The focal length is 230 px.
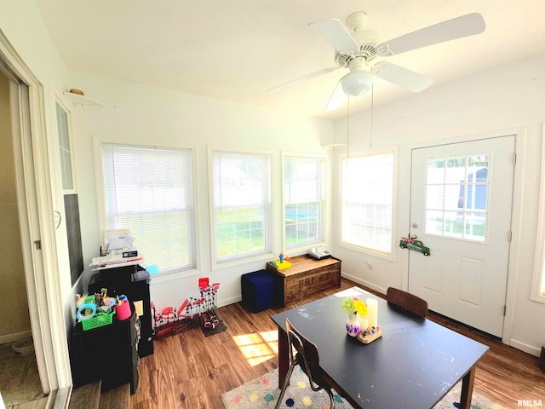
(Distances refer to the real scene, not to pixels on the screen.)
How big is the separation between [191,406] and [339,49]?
254 cm

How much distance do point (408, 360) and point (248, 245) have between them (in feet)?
7.36

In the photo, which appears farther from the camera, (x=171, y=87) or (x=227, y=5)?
(x=171, y=87)

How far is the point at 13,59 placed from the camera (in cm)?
108

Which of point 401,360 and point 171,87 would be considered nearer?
point 401,360

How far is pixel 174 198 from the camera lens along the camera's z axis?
2.66 metres

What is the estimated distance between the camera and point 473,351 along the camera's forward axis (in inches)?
51.4

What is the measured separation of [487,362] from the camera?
2.03 metres

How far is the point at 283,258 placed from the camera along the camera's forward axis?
3242mm

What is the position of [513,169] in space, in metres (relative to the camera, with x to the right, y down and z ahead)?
(2.19, -0.31, 2.13)

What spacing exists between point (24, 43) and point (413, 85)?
7.46 feet

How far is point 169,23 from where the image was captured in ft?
5.03

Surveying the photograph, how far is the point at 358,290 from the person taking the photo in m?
2.11

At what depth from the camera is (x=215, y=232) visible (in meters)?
2.89

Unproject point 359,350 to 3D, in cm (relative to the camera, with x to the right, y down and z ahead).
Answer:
(50, 84, 133)

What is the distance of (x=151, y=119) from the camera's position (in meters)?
2.44

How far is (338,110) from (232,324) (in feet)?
10.2

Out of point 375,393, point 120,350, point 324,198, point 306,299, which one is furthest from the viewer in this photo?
point 324,198

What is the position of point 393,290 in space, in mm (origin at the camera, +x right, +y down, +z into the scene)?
(965, 687, 1854)

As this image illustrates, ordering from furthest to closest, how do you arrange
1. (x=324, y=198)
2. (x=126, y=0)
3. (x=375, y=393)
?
(x=324, y=198)
(x=126, y=0)
(x=375, y=393)

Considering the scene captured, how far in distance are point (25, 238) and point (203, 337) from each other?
1.76 metres

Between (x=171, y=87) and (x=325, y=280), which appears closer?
(x=171, y=87)

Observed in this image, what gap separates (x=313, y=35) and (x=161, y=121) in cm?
173
